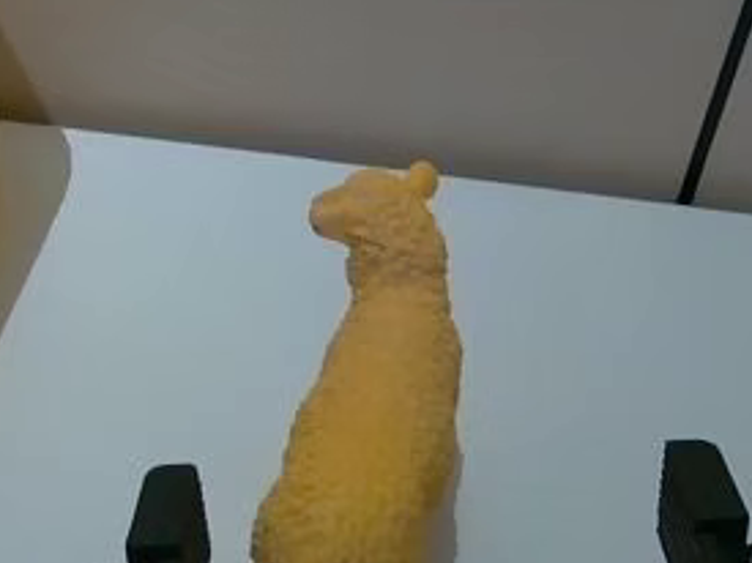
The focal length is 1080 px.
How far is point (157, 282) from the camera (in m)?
0.27
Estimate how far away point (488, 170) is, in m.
0.32
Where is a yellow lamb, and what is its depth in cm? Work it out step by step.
Pixel: (373, 424)
Endpoints: (287, 433), (458, 455)
Apparent size = sqrt((458 - 287)^2 + (455 - 433)^2) = 172 px
Real size: about 2.8 cm
Distance from the camera = focal length * real size / apparent size = 1080 * 2.8 / 172 = 17.6 cm
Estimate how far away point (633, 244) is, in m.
0.30
